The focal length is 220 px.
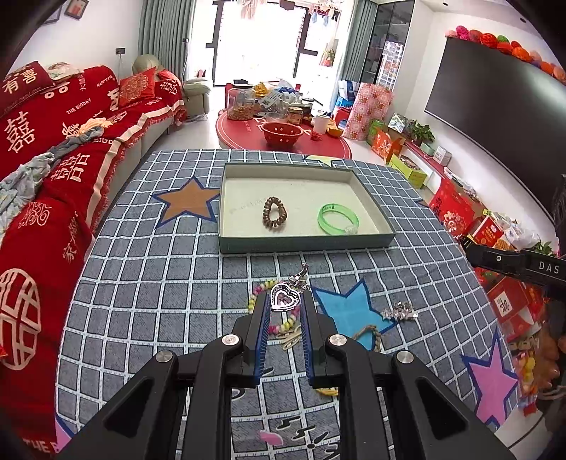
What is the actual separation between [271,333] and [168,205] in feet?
0.939

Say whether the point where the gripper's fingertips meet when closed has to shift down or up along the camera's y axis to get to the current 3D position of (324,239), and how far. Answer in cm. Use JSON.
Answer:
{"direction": "up", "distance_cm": 3.9}

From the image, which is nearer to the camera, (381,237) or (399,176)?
(381,237)

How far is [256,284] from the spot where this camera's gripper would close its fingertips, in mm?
152

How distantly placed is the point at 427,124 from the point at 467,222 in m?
1.396

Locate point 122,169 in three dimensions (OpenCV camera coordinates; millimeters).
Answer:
(-905, -406, 917)

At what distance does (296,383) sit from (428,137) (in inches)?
101.60

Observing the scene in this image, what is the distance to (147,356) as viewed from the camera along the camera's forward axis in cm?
18.6

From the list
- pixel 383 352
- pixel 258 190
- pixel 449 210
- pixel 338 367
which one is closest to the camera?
pixel 338 367

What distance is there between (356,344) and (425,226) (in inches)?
18.80

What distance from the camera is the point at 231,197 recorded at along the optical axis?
1.268 ft

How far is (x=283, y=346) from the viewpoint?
8.91 inches

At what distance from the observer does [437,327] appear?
0.860 ft

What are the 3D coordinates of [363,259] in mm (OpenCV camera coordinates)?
(125, 28, 334)

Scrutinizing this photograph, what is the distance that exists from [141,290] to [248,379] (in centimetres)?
25.0

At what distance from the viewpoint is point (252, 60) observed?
3.264m

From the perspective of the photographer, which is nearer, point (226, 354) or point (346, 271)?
point (226, 354)

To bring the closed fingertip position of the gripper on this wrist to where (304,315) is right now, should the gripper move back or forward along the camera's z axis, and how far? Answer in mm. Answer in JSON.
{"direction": "back", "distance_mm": 32}

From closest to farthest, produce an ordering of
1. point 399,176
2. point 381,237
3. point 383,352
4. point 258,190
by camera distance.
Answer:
point 383,352 → point 381,237 → point 258,190 → point 399,176

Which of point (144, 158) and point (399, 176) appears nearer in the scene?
point (399, 176)

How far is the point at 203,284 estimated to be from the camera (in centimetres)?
26.4

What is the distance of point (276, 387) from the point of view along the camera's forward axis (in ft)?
0.635

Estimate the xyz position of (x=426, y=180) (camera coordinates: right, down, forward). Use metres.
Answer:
(1.367, -0.601, 1.735)

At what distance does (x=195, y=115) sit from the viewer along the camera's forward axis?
6.757 feet

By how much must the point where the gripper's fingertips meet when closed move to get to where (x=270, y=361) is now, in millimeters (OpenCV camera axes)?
(-17, 95, 83)

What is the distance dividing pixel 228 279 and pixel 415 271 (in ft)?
1.018

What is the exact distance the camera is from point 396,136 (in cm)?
201.3
